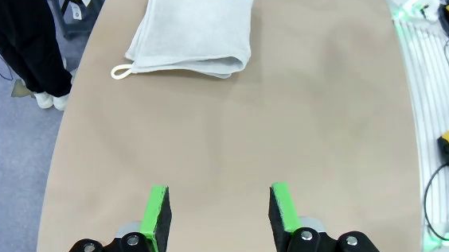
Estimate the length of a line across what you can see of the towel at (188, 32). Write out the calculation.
True size ~ 19.5 cm
Opposite edges: (136, 32), (249, 32)
Apparent size = 249 - 136 = 113 px
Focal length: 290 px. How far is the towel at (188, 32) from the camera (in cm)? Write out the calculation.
Depth = focal length * true size / apparent size = 290 * 19.5 / 113 = 50.0 cm
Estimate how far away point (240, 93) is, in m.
0.44
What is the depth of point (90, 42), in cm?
45.7
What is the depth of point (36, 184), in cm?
119.4
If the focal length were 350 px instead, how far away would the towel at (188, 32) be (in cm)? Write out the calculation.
Depth = focal length * true size / apparent size = 350 * 19.5 / 113 = 60.4 cm
